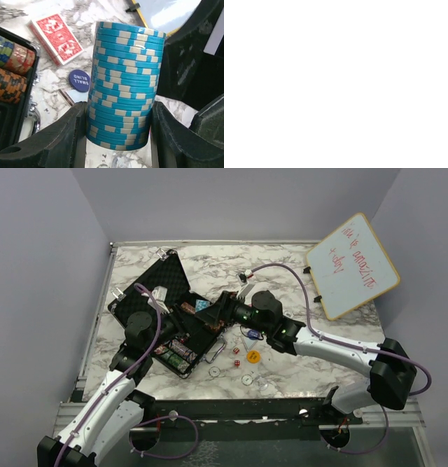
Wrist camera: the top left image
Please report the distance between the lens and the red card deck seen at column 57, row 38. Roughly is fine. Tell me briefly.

I'd estimate 0.39 m.

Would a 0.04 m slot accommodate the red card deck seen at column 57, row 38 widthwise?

nope

